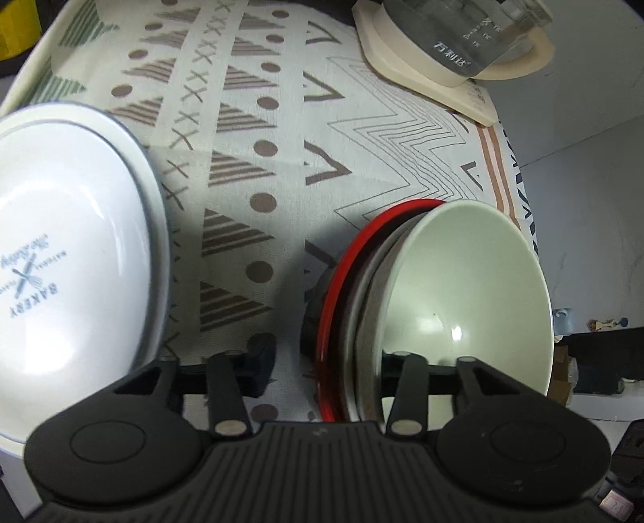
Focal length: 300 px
In camera coordinates, point (414, 93) has a depth of 29.0 cm.
In the depth comparison of point (494, 465) and point (425, 146), the closer one is point (494, 465).
The range from the camera to point (387, 90) is 27.0 cm.
Looking through the camera, point (283, 231) is about 20.0 cm away.
Point (320, 73) has a depth from the camera of 23.8 cm.
Going straight from point (387, 90) to point (283, 231) covers 20.1 cm.
The distance between the lens and point (144, 112) is 16.9 cm.
Between point (494, 465) and point (425, 146), the distance is 29.6 cm.
